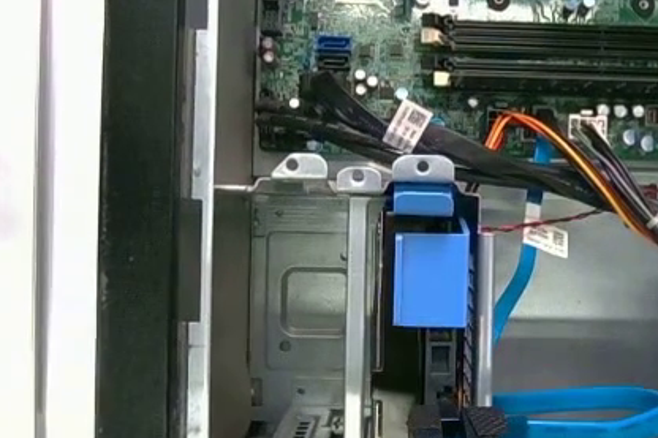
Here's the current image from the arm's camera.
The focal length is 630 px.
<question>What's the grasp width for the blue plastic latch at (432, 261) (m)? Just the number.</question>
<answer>0.021</answer>
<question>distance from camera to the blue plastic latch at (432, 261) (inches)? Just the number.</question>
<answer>6.9</answer>
